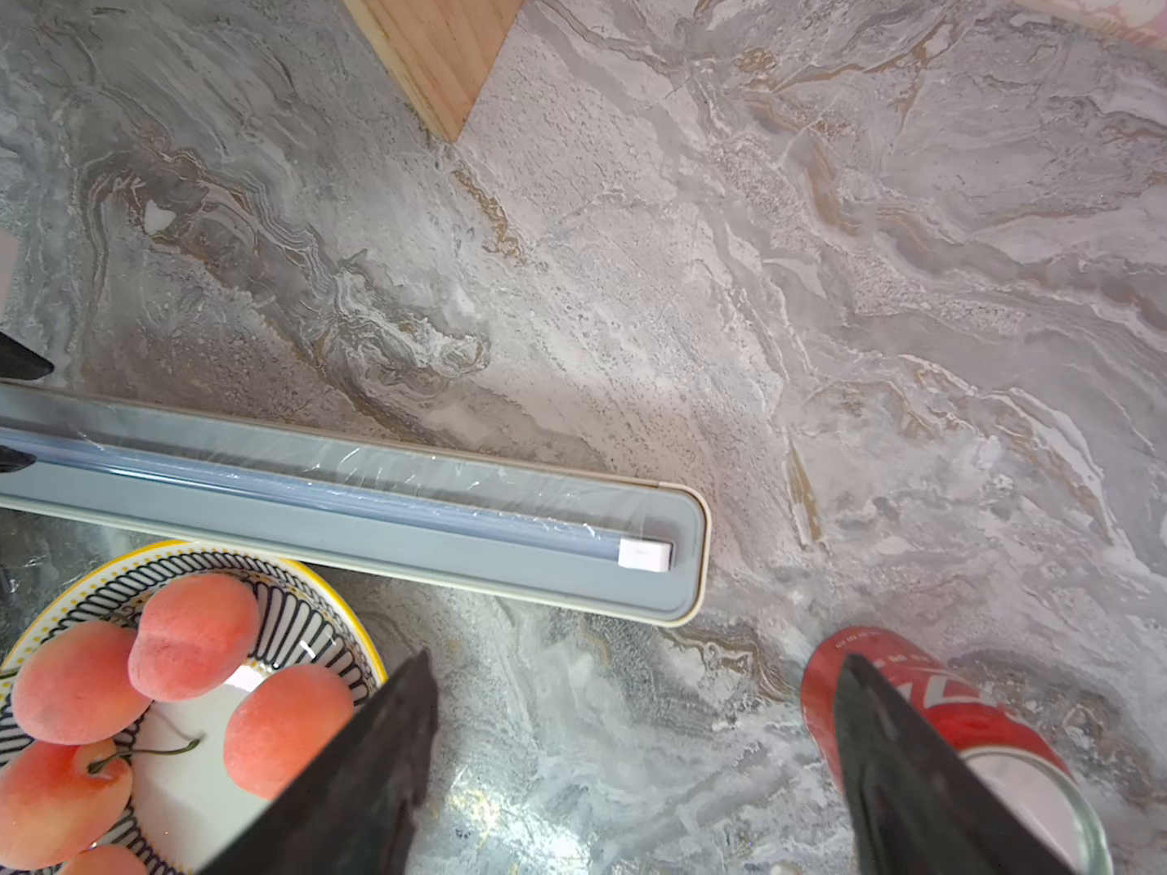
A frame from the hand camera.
- how long the plastic wrap located at (596, 542) is? [centimetres]
- 30.2 centimeters
- Estimate the distance between the camera and the marble located at (857, 250). [centimetres]
- 30.8 centimeters
- depth from camera for the plate located at (187, 811)
[centimetres]
- 26.8 centimeters
- In this picture, how far from the camera is the plastic wrap located at (596, 542)? [centimetres]
- 22.7 centimeters
